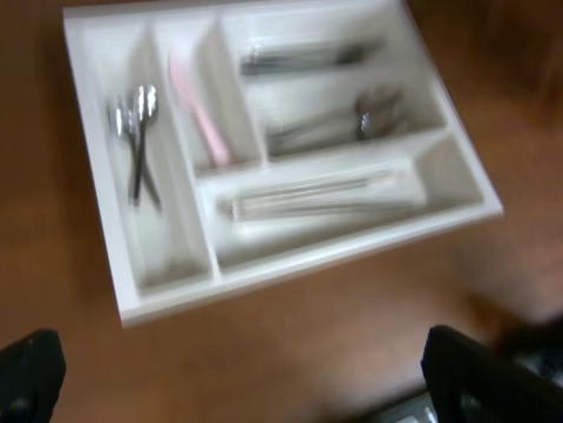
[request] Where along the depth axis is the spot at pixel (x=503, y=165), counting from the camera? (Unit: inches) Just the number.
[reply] 21.9
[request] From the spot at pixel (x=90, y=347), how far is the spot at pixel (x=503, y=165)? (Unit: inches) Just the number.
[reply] 22.3
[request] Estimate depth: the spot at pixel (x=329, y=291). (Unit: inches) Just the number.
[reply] 17.0
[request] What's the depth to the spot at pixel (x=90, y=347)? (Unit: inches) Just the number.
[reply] 13.8
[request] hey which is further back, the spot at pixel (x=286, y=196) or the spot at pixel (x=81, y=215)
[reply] spot at pixel (x=286, y=196)
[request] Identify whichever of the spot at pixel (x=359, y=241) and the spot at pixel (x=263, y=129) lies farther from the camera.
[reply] spot at pixel (x=263, y=129)
